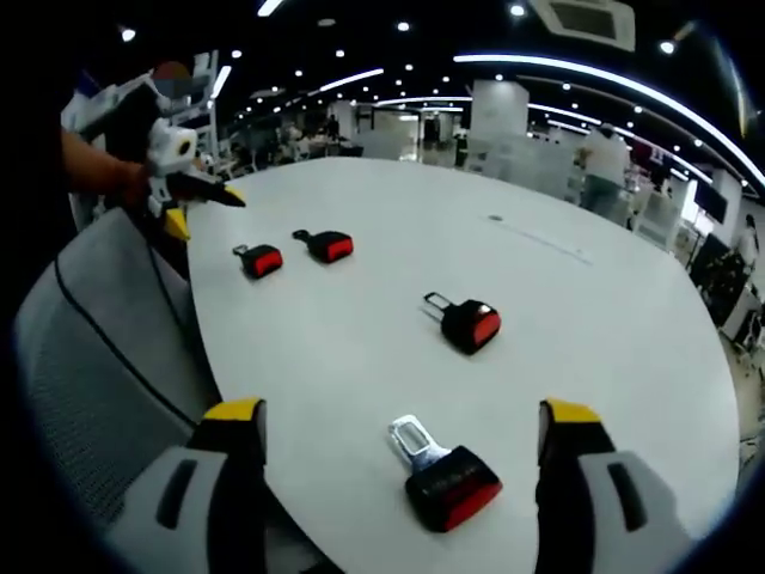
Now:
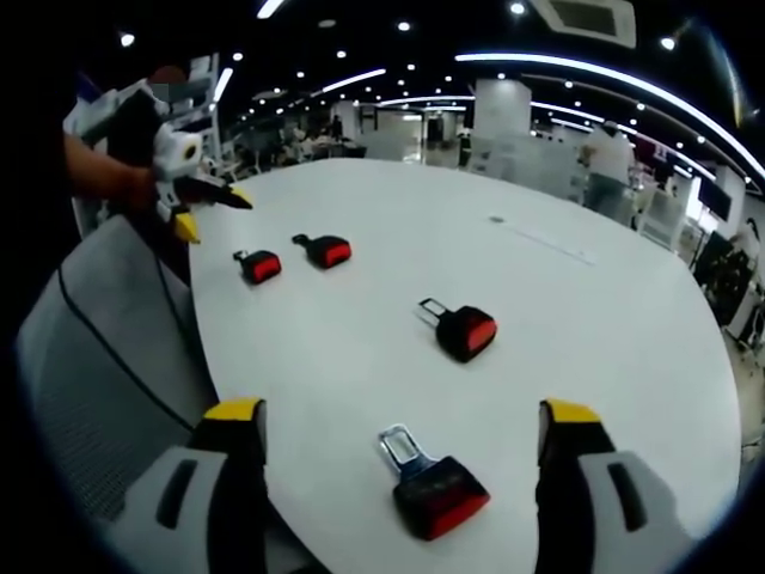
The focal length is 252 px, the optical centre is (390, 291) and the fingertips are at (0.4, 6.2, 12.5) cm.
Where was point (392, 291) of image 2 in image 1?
[394, 287]
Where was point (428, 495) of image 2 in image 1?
[443, 486]
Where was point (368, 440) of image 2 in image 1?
[377, 433]
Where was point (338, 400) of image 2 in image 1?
[344, 393]
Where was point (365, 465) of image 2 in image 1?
[373, 459]
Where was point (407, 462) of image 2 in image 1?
[417, 453]
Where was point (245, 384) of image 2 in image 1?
[247, 379]
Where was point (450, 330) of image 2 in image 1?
[454, 323]
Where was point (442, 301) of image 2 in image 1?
[446, 296]
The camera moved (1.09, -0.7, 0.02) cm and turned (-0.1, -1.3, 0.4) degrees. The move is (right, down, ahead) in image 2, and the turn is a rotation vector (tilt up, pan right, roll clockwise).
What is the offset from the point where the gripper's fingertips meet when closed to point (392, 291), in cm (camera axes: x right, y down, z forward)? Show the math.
Same point in image 1: (394, 287)
Lens distortion: small
Without the rotation = (394, 287) rotated by (0.1, 1.3, -0.4) degrees = (400, 287)
Shift in x = 400 - 392 = 8 px, too small to triangulate
Depth by eye ≈ 32.6 cm
Right of the camera = (x - centre x) * depth / focal length = (392 - 390) * 32.6 / 252 = 0.3 cm
Down from the camera = (y - centre y) * depth / focal length = (291 - 291) * 32.6 / 252 = 0.0 cm
Offset = (right, down, depth) - fingertips = (0.3, 0.0, 32.6) - (0.4, 6.2, 12.5) = (-0.1, -6.2, 20.1) cm
Would the fingertips close on that exact spot? no
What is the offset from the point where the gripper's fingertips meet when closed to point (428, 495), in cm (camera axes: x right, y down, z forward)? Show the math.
Same point in image 1: (443, 486)
Lens distortion: too large to triangulate
Depth by eye ≈ 11.0 cm
Right of the camera ≈ 2.2 cm
Down from the camera ≈ 11.9 cm
Offset = (right, down, depth) - fingertips = (2.2, 11.9, 11.0) - (0.4, 6.2, 12.5) = (1.8, 5.7, -1.5) cm
Would the fingertips close on that exact spot? no
